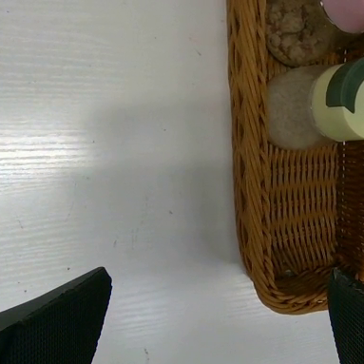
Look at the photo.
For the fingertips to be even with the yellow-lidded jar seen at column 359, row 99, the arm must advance 11.0 cm.
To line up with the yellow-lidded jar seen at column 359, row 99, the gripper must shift right.
